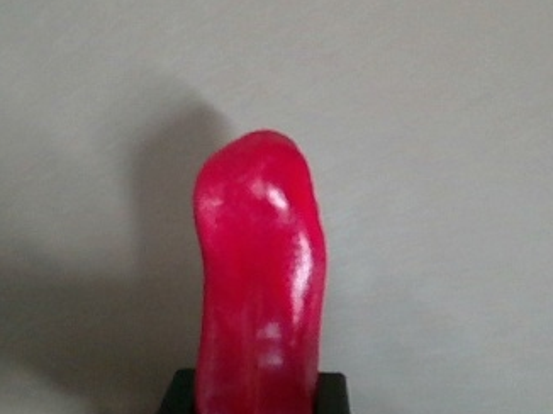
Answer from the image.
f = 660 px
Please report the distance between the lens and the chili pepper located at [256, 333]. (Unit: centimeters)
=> 12.8 cm
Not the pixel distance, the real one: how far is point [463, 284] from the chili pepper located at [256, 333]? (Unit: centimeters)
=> 8.9 cm
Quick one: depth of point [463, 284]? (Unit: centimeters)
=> 19.4 cm
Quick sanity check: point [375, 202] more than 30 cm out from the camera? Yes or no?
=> no
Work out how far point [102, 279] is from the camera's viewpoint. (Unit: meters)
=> 0.162 m
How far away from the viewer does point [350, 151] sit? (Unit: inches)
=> 6.9 in
